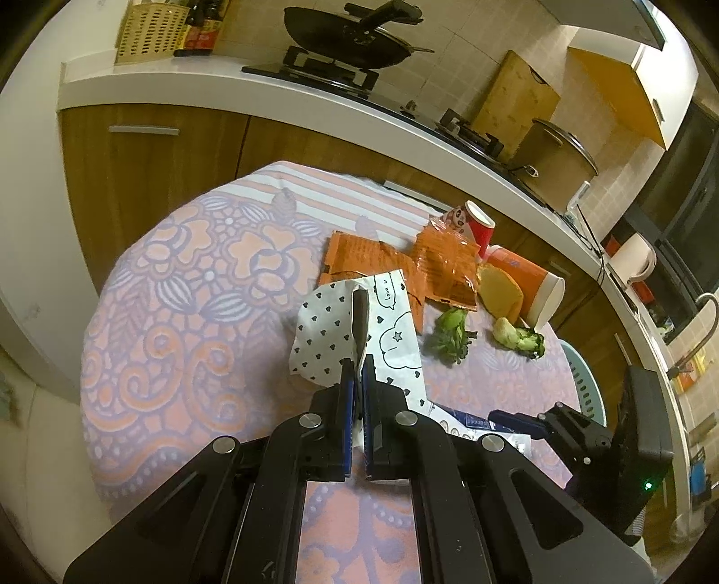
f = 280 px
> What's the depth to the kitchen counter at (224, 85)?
approx. 251 millimetres
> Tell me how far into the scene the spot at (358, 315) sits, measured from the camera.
approx. 122 millimetres
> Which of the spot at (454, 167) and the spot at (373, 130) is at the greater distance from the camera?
the spot at (454, 167)
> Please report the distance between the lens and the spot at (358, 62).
approx. 431 millimetres
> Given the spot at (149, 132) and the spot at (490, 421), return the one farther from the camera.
the spot at (149, 132)
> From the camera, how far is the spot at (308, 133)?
approx. 338 millimetres
